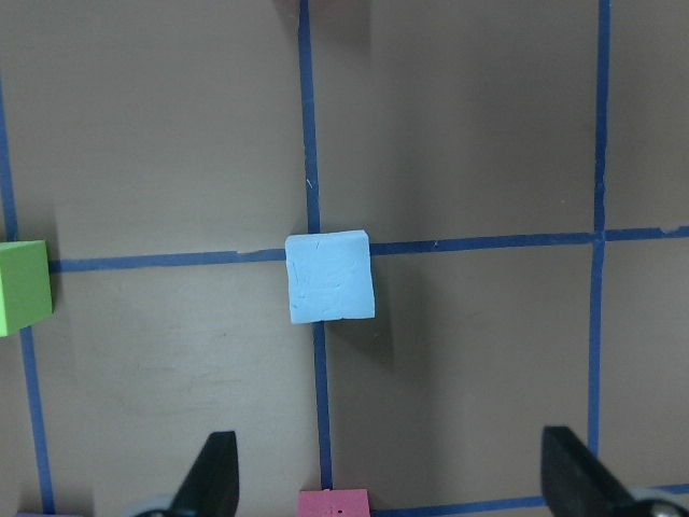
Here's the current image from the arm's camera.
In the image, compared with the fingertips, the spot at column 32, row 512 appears lower.
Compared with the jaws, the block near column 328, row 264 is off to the left.
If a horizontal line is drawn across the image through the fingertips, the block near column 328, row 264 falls above it.
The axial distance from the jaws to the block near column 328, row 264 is 20 cm.
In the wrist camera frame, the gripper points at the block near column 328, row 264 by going up.
